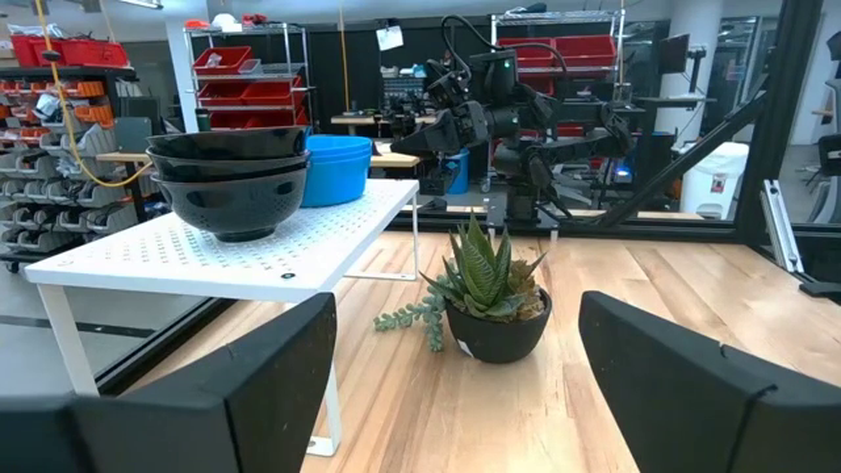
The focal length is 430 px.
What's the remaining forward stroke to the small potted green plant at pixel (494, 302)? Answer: approx. 24.0 cm
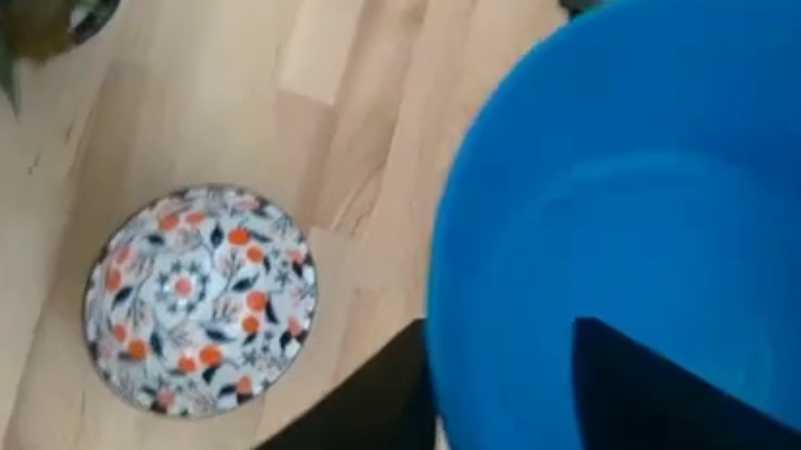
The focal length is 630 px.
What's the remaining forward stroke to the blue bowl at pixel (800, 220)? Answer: approx. 4.1 cm
